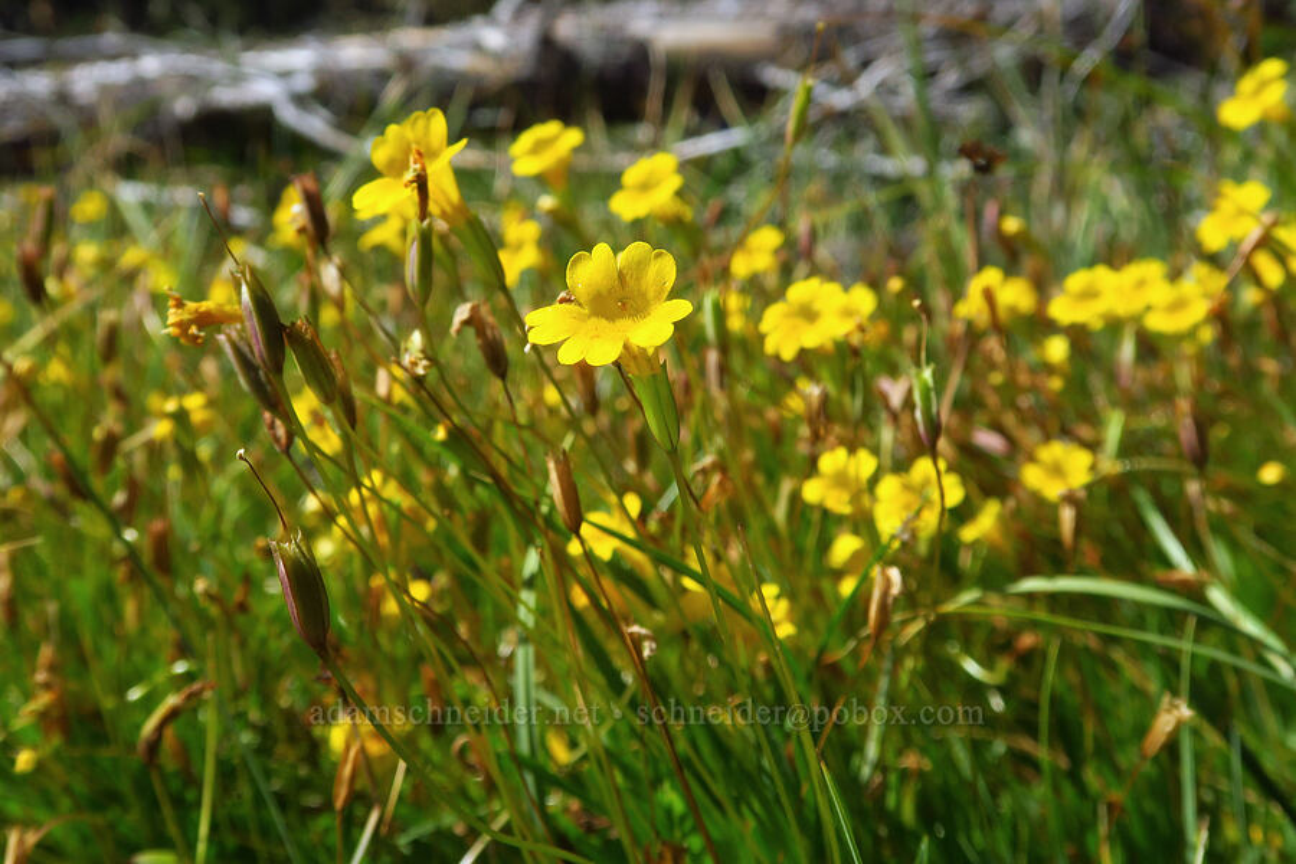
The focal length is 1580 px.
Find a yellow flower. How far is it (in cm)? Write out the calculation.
Pixel: (611, 306)
Endpoints: (534, 343), (674, 274)
Span in the image = √((674 - 534)² + (343 - 274)²) = 156 px
True span ≈ 1.3 cm
Distance = focal length × true span / span in the image = 1580 × 1.3 / 156 = 13.2 cm
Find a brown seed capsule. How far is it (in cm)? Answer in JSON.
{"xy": [303, 591], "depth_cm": 12.7}
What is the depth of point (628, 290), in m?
0.134
